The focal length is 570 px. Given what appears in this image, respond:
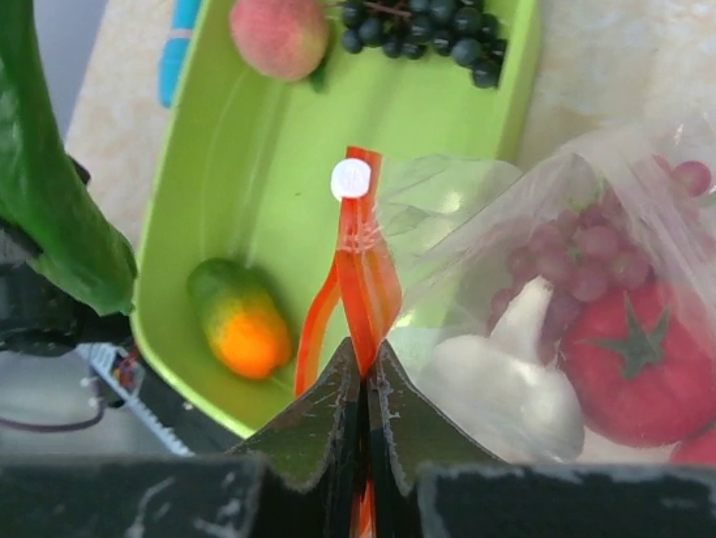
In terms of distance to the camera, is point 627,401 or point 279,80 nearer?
point 627,401

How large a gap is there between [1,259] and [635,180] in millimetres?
295

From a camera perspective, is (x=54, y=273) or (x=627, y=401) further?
(x=627, y=401)

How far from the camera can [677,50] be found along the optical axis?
0.315 metres

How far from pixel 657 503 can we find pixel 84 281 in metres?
0.198

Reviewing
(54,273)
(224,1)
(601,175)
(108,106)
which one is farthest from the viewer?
(108,106)

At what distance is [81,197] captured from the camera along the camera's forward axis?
0.564 ft

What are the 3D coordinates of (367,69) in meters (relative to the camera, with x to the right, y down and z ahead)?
(0.008, -0.156, 0.442)

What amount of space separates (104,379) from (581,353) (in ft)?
1.699

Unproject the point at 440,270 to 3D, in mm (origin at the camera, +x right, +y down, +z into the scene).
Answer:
(43, 1, 291)

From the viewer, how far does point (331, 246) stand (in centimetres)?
44.6

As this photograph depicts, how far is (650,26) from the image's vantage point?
32.5cm

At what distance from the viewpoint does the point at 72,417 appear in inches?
25.24

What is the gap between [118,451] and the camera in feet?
1.923

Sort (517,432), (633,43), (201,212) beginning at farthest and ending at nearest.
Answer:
1. (201,212)
2. (633,43)
3. (517,432)

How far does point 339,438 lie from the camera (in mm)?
85

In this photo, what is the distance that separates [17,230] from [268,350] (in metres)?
0.268

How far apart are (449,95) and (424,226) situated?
13.6 centimetres

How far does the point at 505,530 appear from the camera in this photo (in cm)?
3.0

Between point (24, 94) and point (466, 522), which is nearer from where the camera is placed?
point (466, 522)

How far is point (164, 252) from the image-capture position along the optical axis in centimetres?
47.4

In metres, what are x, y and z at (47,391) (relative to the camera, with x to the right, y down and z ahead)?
(-0.367, 0.144, 0.679)

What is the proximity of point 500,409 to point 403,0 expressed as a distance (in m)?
0.288
